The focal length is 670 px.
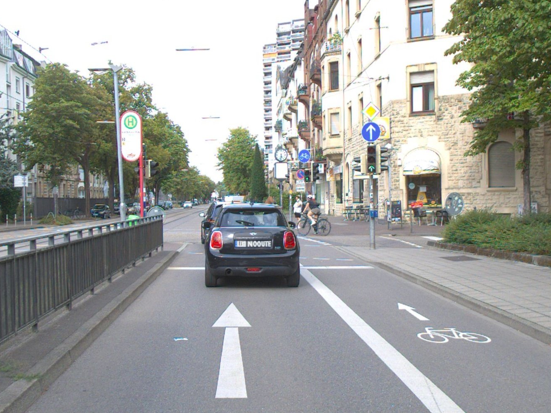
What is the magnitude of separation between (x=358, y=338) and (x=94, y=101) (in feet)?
175

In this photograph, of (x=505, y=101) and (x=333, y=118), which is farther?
(x=333, y=118)

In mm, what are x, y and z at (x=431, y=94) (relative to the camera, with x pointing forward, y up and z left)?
(33320, 5246, -7670)

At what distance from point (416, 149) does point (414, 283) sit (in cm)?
2127

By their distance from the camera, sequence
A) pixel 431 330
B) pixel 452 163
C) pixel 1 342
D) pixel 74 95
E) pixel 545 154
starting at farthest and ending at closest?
pixel 74 95 > pixel 452 163 > pixel 545 154 > pixel 431 330 > pixel 1 342

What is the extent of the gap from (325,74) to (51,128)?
71.9 feet

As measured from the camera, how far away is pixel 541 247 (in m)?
13.7

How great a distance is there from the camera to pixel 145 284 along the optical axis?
1143cm

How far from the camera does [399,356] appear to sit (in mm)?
6602

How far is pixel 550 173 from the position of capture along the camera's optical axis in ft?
99.1

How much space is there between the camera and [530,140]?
100 ft

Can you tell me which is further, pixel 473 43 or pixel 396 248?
pixel 396 248

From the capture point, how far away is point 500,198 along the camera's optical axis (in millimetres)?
31282

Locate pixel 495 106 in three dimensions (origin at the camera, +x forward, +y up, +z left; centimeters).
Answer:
(2636, 369, -851)

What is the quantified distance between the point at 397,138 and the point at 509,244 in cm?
1864

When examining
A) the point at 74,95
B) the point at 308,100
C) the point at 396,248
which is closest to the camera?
the point at 396,248

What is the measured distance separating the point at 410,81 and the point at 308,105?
119ft

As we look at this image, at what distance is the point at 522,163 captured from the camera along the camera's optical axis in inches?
1085

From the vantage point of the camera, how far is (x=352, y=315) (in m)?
8.89

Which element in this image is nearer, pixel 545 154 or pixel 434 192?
pixel 545 154

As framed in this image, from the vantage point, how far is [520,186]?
30.8 m

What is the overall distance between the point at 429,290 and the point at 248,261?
3049 mm

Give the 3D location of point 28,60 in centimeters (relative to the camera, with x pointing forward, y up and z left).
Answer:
(7866, 1645, 2920)
